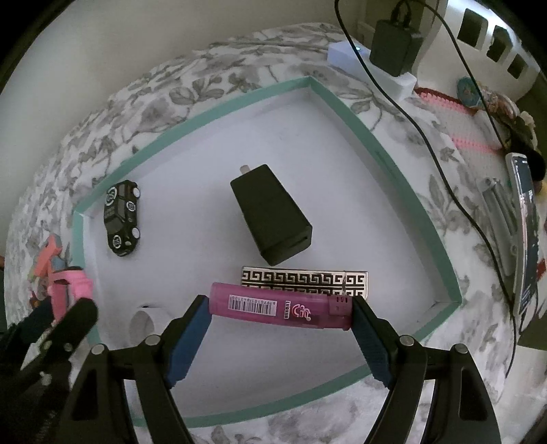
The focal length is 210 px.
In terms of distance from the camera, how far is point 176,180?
17.1 centimetres

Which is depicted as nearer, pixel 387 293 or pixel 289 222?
pixel 289 222

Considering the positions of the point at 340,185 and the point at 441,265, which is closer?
the point at 441,265

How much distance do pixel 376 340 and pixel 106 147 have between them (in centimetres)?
35.9

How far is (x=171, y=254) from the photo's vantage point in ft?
0.51

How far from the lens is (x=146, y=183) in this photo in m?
0.18

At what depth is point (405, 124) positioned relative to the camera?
16.7 cm

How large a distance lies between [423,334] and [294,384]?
9.7 centimetres

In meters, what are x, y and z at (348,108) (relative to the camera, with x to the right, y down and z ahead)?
(0.058, -0.109, 0.140)

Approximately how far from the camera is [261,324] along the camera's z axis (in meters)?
0.14

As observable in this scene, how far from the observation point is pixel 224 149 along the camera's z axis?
0.17 metres

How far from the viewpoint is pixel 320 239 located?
0.15 m

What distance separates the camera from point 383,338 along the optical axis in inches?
2.80

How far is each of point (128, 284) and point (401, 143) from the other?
287 millimetres

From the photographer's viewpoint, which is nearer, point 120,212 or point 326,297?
point 326,297

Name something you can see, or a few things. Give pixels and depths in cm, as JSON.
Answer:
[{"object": "patterned metal lighter", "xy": [304, 280], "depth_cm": 12.6}, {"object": "pink lighter", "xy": [280, 309], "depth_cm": 10.7}]

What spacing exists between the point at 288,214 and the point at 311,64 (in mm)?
240

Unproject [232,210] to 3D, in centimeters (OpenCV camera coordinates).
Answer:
(-3.4, -2.3, 15.8)
